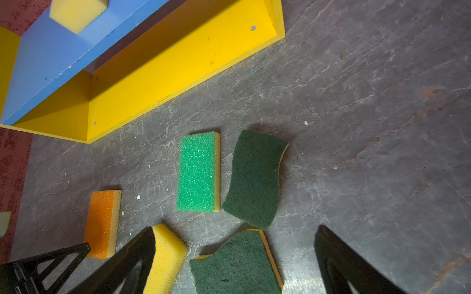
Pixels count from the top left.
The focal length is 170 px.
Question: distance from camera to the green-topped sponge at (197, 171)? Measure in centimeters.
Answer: 25.8 cm

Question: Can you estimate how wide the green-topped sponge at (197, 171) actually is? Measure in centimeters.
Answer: 7.0 cm

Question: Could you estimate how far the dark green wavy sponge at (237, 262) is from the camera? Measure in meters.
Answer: 0.205 m

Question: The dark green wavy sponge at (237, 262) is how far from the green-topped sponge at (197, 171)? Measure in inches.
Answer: 4.9 in

